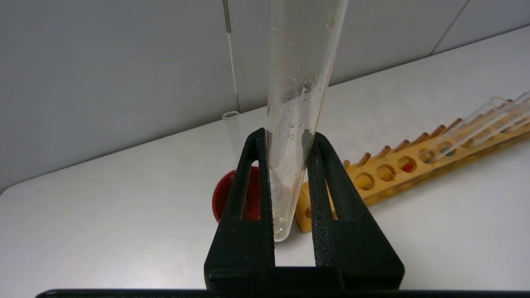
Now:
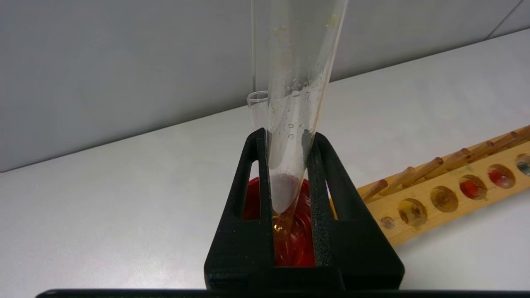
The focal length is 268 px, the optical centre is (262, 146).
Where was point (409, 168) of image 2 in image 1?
[346, 160]
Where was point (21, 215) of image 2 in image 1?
[62, 204]
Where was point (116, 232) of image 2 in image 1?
[134, 215]
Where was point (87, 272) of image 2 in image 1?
[114, 243]
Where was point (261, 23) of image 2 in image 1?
[238, 55]
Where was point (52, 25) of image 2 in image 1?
[90, 68]
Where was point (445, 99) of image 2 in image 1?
[392, 105]
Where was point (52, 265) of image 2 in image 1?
[88, 240]
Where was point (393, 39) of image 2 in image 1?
[347, 59]
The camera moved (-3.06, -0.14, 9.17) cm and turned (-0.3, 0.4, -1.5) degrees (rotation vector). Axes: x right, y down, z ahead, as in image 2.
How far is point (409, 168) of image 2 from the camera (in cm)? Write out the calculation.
In image 1: (346, 160)
Lens distortion: small
Corrected for the turn = (346, 160) rotated by (0.3, -0.4, 1.5) degrees = (344, 161)
Disparity in x = 344 - 409 = -65 px
Pixels from centre = 344 - 262 = 82 px
Depth = (focal length * move right - pixels from centre * move ahead) / disparity = (268 * (-3.06) - 82 * 9.17) / (-65) = (-820.08 - 751.94) / (-65) = -1572.02 / (-65) = 24.2 cm
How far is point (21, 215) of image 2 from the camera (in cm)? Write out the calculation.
In image 1: (62, 204)
Lens distortion: small
Corrected for the turn = (62, 204) rotated by (0.3, -0.4, 1.5) degrees = (58, 198)
Disparity in x = 58 - 21 = 37 px
Pixels from centre = 58 - 262 = -204 px
Depth = (focal length * move right - pixels from centre * move ahead) / disparity = (268 * (-3.06) - (-204) * 9.17) / 37 = (-820.08 - (-1870.68)) / 37 = 1050.6 / 37 = 28.4 cm
